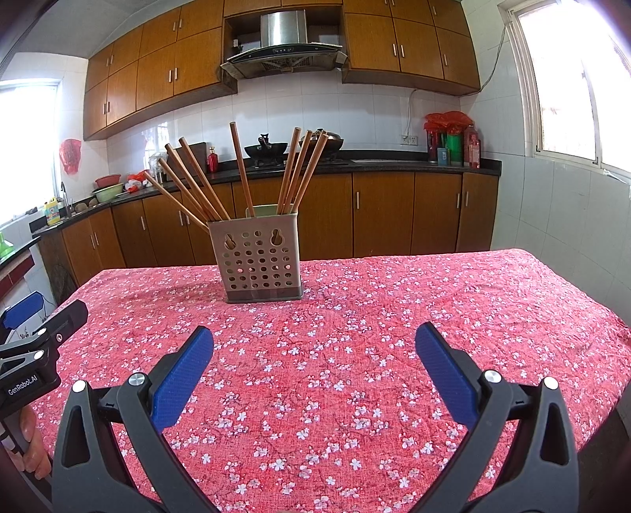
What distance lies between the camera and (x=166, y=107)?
4.925 ft

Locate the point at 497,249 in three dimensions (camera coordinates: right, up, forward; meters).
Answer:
(1.428, 0.052, 1.515)

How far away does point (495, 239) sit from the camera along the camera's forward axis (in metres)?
1.539

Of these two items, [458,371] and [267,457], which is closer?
[458,371]

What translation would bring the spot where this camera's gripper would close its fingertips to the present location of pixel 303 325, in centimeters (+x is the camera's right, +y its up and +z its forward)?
(-1.6, -5.8, 19.6)

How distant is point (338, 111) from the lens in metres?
1.739

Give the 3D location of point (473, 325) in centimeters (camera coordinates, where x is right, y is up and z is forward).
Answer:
(22.6, -9.8, 28.4)

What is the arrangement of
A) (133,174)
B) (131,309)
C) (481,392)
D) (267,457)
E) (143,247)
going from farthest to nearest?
(133,174), (143,247), (131,309), (267,457), (481,392)

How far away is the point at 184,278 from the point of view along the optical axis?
458mm

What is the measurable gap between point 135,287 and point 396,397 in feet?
1.743

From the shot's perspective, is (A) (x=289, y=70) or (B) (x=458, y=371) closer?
(B) (x=458, y=371)

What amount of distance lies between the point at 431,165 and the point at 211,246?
165.2 centimetres

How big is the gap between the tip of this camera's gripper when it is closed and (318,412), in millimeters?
133

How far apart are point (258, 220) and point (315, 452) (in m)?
0.285

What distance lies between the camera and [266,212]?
0.376 m

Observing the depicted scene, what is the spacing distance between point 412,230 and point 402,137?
2.881 feet

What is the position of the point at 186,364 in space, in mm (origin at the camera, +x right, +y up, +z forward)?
(-50, -42, 79)

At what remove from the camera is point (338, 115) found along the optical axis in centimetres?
175.1

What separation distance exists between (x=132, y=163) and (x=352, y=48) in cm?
226.4

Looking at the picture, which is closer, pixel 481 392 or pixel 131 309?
pixel 481 392

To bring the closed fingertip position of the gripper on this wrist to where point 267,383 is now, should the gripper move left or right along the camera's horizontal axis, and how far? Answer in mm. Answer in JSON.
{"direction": "left", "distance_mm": 52}

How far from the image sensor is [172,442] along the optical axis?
152 millimetres

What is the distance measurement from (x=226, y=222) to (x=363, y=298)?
0.238 metres

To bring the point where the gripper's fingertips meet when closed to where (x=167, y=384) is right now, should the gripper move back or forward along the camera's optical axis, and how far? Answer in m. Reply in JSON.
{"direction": "back", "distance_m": 0.066}

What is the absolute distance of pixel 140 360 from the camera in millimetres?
247

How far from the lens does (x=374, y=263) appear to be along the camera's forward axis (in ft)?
1.618

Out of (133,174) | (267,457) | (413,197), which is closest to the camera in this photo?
(267,457)
